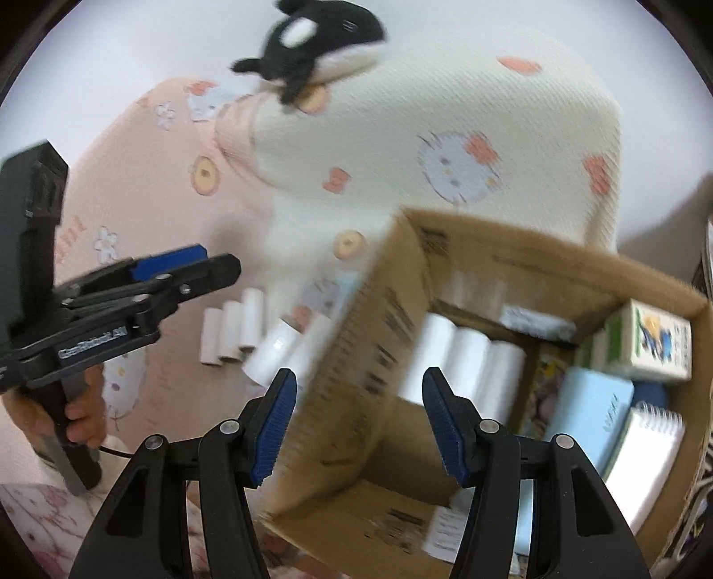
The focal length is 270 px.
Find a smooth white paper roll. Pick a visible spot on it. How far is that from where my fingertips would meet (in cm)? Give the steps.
Where the fingertips would meet: pixel (360, 376), depth ≈ 12.9 cm
Smooth white paper roll: pixel (434, 342), depth ≈ 28.2 cm
Ahead = object depth - fingertip depth = 28.2 - 12.9 = 15.3 cm
Right of the fingertips ≈ 8.0 cm
Down from the fingertips ≈ 0.8 cm
Distance = sqrt(ahead^2 + right^2 + down^2) = sqrt(15.3^2 + 8.0^2 + 0.8^2) = 17.3 cm
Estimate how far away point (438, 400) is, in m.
0.097
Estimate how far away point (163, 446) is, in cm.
6.0
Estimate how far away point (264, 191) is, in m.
0.461
